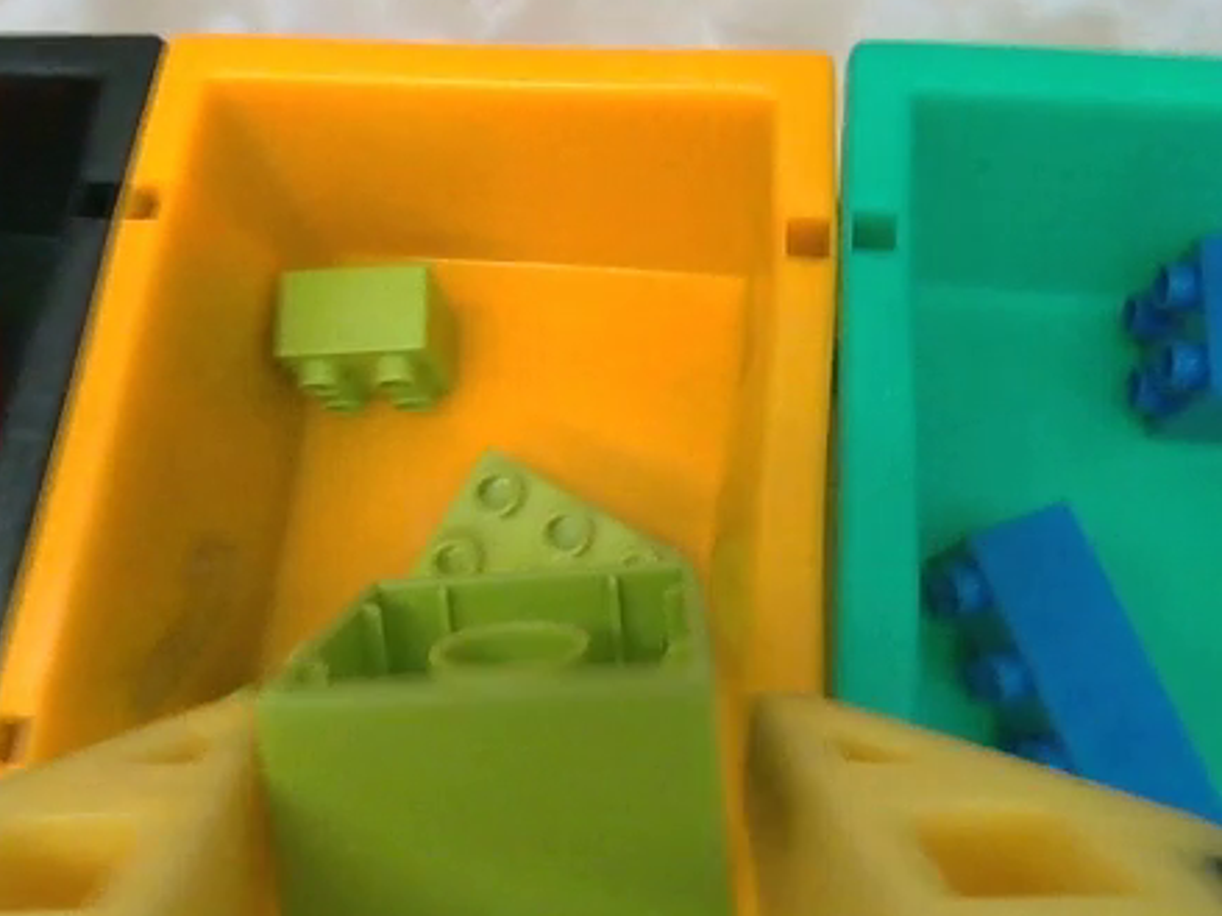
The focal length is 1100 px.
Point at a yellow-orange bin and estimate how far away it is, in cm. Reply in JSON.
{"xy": [616, 210], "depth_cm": 22.2}
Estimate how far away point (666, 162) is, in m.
0.199
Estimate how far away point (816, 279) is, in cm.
16.7
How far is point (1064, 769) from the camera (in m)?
0.181
